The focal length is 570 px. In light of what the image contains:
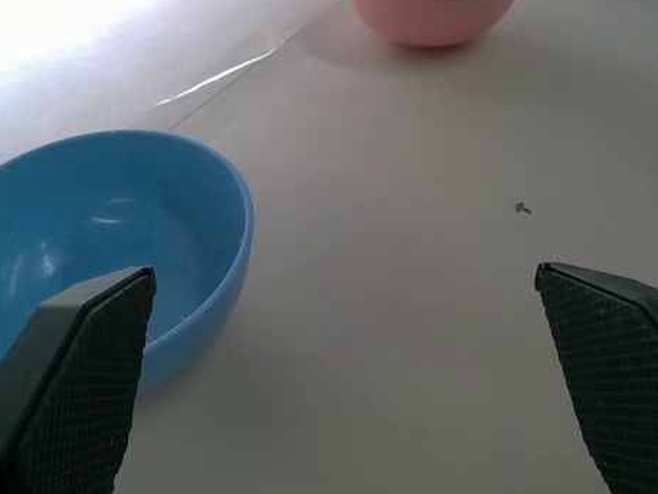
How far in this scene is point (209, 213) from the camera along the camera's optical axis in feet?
0.790

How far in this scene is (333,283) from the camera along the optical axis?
0.249m

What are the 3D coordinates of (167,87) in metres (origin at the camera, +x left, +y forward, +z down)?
(0.111, 0.381, -0.110)

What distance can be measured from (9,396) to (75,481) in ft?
0.048

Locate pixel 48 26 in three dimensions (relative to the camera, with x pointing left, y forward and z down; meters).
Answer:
(0.233, 0.450, -0.184)

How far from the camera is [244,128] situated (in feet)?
1.121

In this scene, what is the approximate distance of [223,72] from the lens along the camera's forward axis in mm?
391

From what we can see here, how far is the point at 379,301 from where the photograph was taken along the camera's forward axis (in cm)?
24.2

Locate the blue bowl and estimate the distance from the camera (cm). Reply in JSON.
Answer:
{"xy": [81, 254], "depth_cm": 25.5}

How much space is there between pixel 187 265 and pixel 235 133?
11.7cm

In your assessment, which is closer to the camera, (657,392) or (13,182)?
(657,392)

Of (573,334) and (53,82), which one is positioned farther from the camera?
(53,82)

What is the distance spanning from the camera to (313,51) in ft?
1.325

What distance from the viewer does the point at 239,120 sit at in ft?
1.144

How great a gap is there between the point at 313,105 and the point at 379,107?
1.63 inches

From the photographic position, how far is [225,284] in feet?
0.611

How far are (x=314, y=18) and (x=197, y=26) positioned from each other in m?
0.093

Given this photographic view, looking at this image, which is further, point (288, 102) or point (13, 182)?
point (288, 102)
